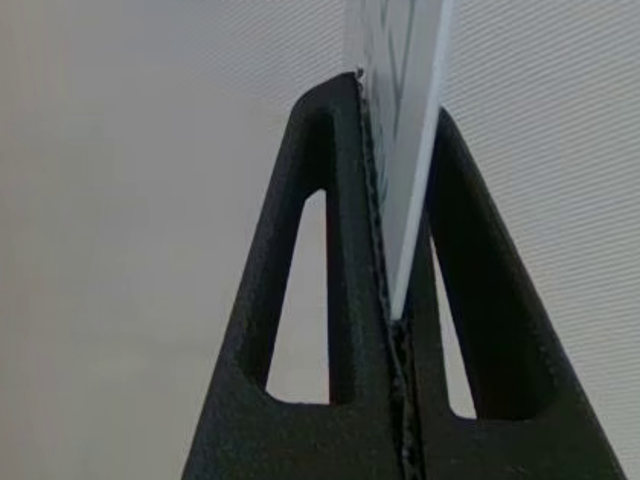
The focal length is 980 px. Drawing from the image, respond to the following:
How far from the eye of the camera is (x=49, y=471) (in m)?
0.550

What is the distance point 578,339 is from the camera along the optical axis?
0.835 feet

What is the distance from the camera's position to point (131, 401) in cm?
44.2

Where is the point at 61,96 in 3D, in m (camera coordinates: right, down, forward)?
(-0.100, -0.055, 0.372)

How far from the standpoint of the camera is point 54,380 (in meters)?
0.493

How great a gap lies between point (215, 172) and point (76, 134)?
0.081m

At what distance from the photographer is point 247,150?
309 mm

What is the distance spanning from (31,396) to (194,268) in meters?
0.213

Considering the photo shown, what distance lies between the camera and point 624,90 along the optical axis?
0.213 metres

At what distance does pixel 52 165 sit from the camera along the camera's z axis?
1.306 ft

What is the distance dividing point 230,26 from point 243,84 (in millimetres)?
19

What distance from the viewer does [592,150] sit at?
22.5 centimetres

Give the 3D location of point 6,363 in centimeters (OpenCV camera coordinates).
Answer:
(-16.9, 6.6, 52.8)

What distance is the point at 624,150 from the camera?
0.722 ft

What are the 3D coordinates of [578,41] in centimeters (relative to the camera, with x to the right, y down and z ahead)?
(5.6, -4.4, 21.5)

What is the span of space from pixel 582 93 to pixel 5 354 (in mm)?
394
